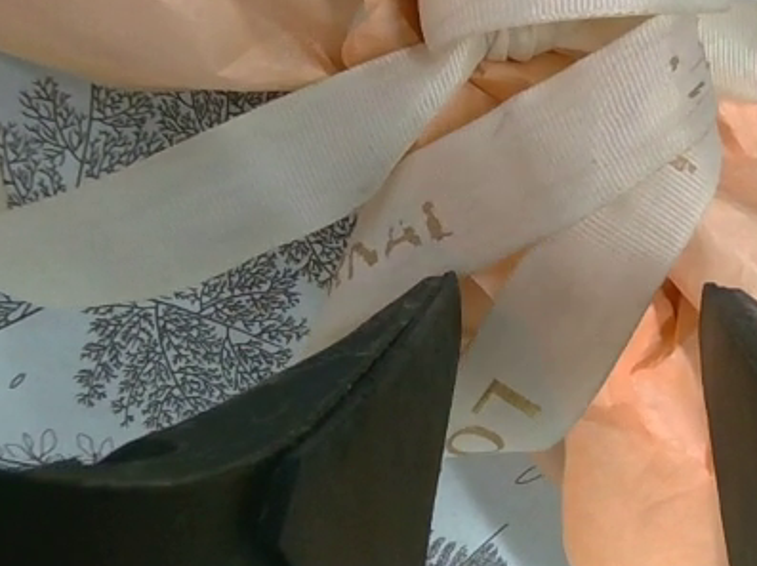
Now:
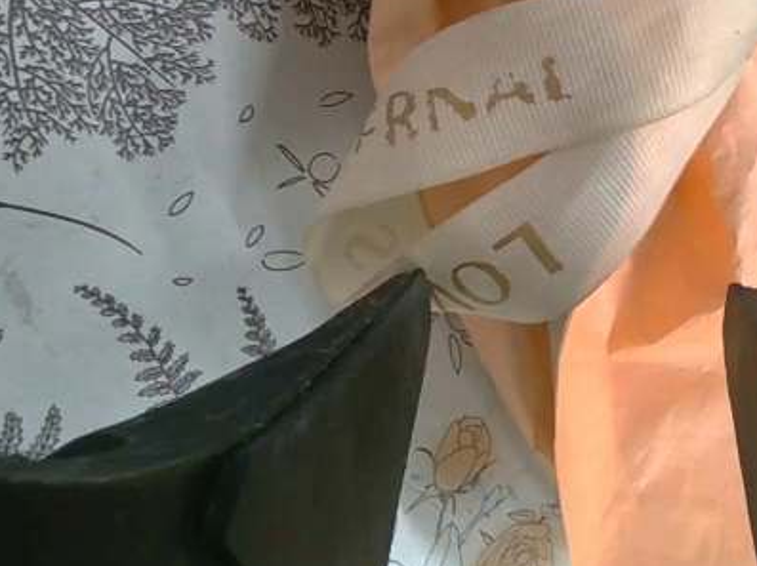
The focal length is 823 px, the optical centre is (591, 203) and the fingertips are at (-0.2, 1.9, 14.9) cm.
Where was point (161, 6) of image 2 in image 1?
[256, 292]
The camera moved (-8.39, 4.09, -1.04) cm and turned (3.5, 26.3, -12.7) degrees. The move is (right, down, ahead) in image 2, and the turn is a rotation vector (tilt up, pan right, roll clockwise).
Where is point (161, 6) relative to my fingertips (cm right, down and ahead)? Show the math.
In image 1: (256, 292)
Lens distortion: small
With the camera's turn undone = (256, 292) rotated by (-3.5, -26.3, 12.7) degrees = (-366, 229)
Disparity in x = -366 − 161 = -527 px
Pixels from centre = -366 − 591 = -957 px
Depth = (focal length × move right − pixels from centre × move ahead) ÷ disparity = (823 × (-8.39) − (-957) × (-1.04)) ÷ (-527) = (-6904.97 − 995.28) ÷ (-527) = -7900.25 ÷ (-527) = 15.0 cm
Right of the camera = (x − centre x) × depth ÷ focal length = (161 − 591) × 15.0 ÷ 823 = -7.8 cm
Down from the camera = (y − centre y) × depth ÷ focal length = (6 − 203) × 15.0 ÷ 823 = -3.6 cm
Offset = (right, down, depth) − fingertips = (-7.8, -3.6, 15.0) − (-0.2, 1.9, 14.9) = (-7.6, -5.5, 0.1) cm
Would closing now pinch that exact spot? no
